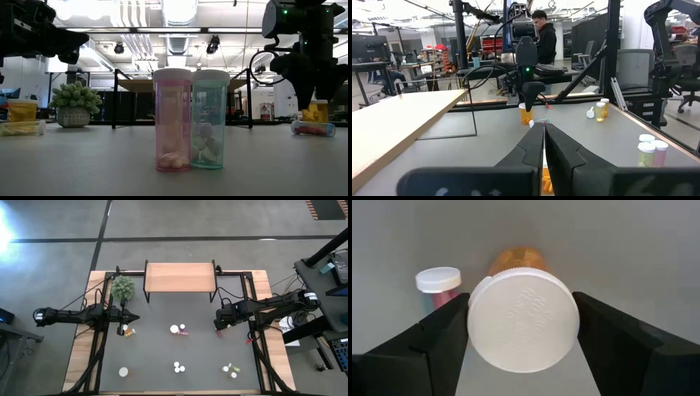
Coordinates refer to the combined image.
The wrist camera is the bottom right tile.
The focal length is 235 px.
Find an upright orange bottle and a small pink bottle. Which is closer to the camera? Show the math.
Upright orange bottle: at (521, 318), depth ≈ 8.7 cm
Small pink bottle: at (439, 284), depth ≈ 13.8 cm
Comparison: 8.7 < 13.8
Closer to the camera: upright orange bottle
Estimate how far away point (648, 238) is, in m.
0.139
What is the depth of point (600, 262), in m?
0.145
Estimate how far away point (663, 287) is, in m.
0.147
